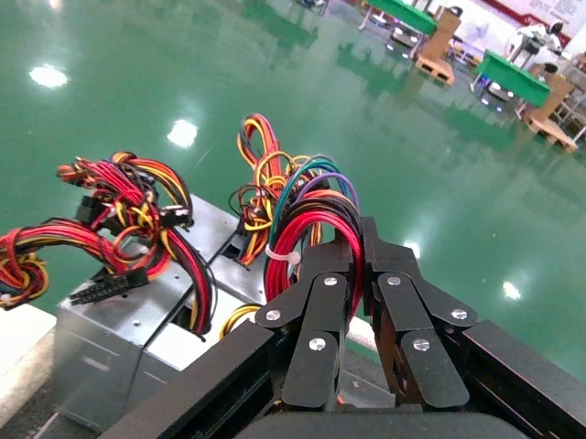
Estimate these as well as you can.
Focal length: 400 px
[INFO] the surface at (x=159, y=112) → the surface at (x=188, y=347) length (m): 2.14
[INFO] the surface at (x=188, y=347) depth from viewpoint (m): 0.29
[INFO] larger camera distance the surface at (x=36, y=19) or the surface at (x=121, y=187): surface at (x=36, y=19)
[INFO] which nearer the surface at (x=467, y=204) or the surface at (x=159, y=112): surface at (x=159, y=112)
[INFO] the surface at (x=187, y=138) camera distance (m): 2.16
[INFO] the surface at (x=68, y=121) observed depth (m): 1.88
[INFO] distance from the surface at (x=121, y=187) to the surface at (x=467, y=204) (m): 3.06
